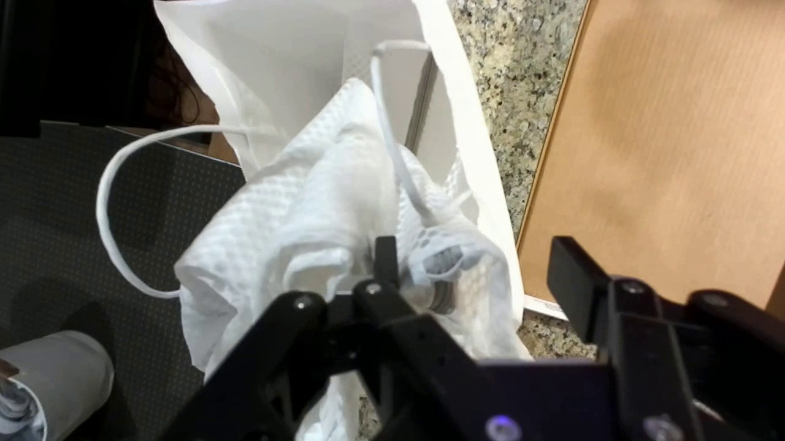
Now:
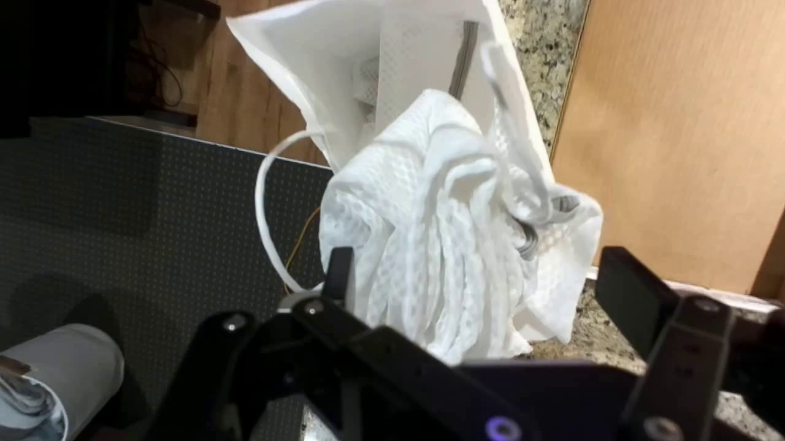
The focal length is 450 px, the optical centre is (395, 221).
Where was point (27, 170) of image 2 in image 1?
[45, 175]
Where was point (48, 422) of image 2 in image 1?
[28, 429]
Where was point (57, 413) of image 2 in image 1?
[39, 421]
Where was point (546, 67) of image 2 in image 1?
[534, 96]
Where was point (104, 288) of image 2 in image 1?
[103, 297]
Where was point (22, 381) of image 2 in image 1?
[9, 384]
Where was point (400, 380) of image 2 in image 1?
on the gripper
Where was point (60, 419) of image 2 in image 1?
[40, 427]
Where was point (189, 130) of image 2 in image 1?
[202, 147]
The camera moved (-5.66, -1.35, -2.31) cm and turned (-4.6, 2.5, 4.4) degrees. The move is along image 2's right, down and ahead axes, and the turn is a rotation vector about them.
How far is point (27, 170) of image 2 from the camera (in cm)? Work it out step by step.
In image 1: (45, 175)
Lens distortion: small
Without the rotation = (45, 175) rotated by (4.6, -2.5, -4.4) degrees = (5, 165)
Disparity in x = 5 − 27 = -22 px
Pixels from centre = 5 − 395 = -390 px
Depth = (focal length × move right − pixels from centre × move ahead) ÷ disparity = (450 × (-5.66) − (-390) × (-2.31)) ÷ (-22) = (-2547 − 900.9) ÷ (-22) = -3447.9 ÷ (-22) = 156.7 cm
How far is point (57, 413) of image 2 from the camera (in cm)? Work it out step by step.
In image 1: (39, 421)
Lens distortion: small
Without the rotation = (39, 421) rotated by (4.6, -2.5, -4.4) degrees = (34, 412)
Disparity in x = 34 − 57 = -23 px
Pixels from centre = 34 − 395 = -361 px
Depth = (focal length × move right − pixels from centre × move ahead) ÷ disparity = (450 × (-5.66) − (-361) × (-2.31)) ÷ (-23) = (-2547 − 833.91) ÷ (-23) = -3380.91 ÷ (-23) = 147.0 cm
